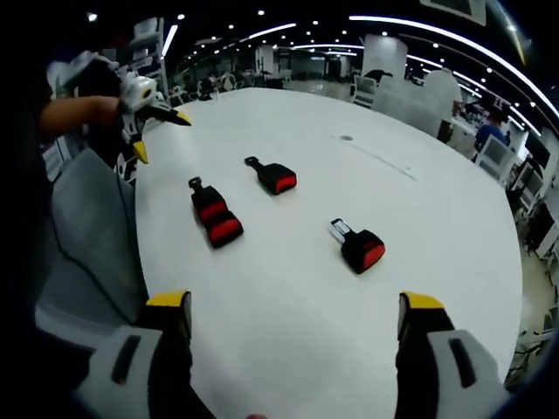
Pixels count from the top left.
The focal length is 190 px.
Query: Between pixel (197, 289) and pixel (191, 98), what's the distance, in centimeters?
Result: 575.3cm
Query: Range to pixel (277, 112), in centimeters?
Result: 75.0cm
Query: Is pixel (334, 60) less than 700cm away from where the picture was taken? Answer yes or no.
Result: yes
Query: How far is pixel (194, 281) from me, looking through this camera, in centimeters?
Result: 21.0cm
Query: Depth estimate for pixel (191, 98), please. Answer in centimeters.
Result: 405.6cm
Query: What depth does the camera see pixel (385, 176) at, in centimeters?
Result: 37.4cm
